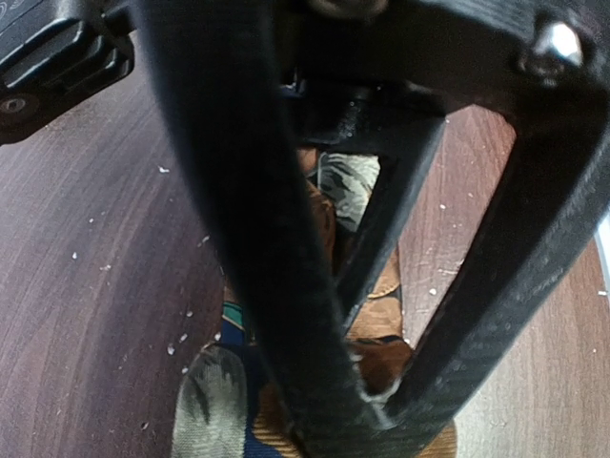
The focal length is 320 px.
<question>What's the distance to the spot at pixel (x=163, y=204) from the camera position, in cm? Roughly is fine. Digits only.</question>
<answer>15</answer>
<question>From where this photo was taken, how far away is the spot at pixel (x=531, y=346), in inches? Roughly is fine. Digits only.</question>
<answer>4</answer>
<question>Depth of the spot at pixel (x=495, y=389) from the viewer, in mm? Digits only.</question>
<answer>101</answer>
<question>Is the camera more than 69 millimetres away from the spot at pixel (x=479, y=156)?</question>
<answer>Yes.</answer>
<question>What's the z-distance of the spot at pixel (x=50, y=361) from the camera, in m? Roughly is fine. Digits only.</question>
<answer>0.11</answer>
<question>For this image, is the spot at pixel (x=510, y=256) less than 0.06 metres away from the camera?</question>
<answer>Yes.</answer>
